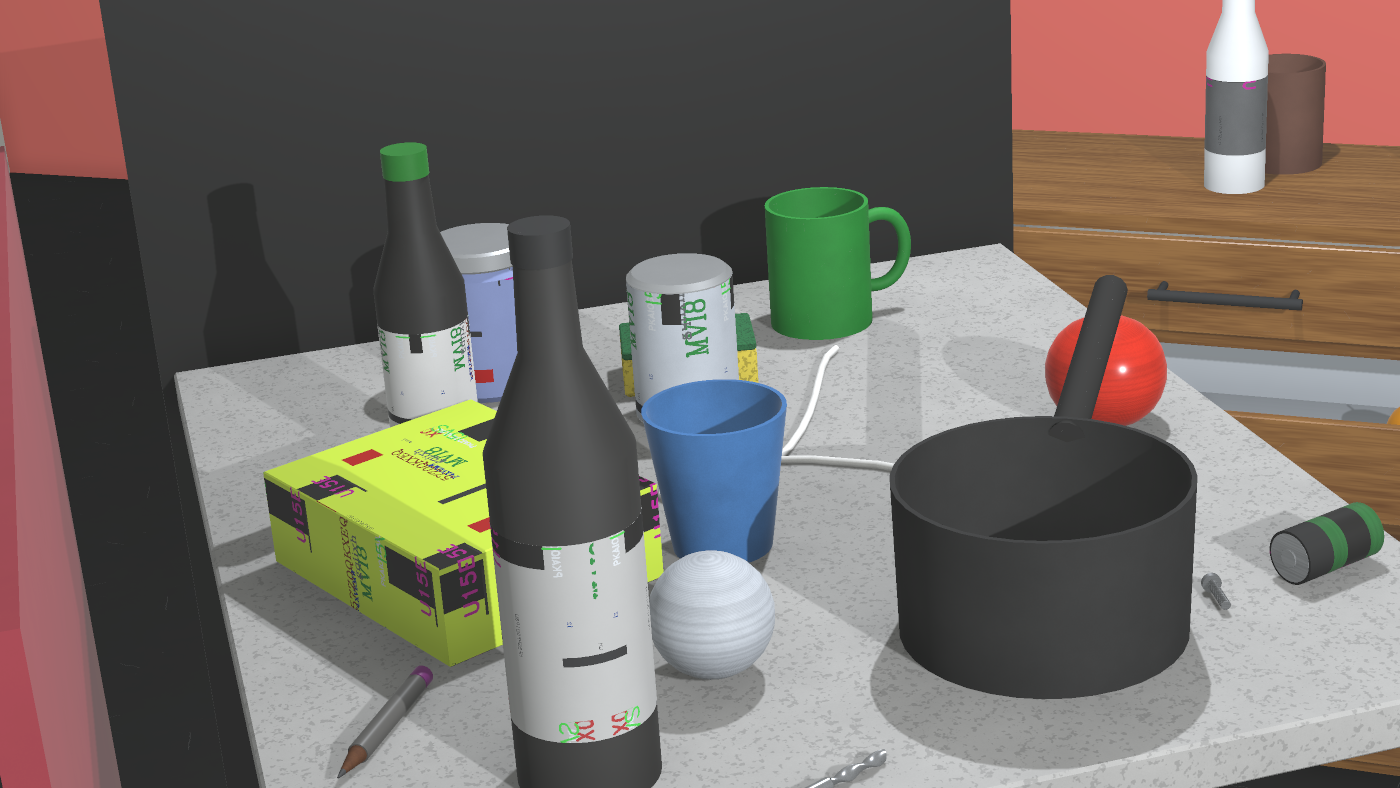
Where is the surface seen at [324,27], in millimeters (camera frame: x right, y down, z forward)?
(-280, -273, 1741)

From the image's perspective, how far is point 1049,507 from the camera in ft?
4.583

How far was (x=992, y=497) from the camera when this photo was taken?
4.572ft

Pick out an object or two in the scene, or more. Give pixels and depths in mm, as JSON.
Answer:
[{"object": "can", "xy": [680, 323], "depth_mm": 1594}, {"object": "ball", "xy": [711, 615], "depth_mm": 1266}]

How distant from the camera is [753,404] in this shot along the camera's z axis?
4.793 feet

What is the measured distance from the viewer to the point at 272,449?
5.415 feet

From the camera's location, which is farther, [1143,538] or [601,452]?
[1143,538]

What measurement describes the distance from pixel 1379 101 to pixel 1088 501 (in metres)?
2.610

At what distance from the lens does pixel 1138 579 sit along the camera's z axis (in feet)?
4.086

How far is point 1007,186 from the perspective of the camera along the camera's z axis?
1944mm

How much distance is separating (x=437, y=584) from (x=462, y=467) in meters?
0.138

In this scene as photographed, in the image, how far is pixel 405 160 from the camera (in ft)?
4.884

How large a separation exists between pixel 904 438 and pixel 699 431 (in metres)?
0.189

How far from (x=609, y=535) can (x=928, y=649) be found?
0.241 m

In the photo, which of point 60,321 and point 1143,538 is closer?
point 1143,538

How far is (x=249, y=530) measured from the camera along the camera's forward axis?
152.8 cm

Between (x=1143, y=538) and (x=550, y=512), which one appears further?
(x=1143, y=538)

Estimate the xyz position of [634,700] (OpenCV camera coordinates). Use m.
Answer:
(-0.033, 0.155, 1.179)
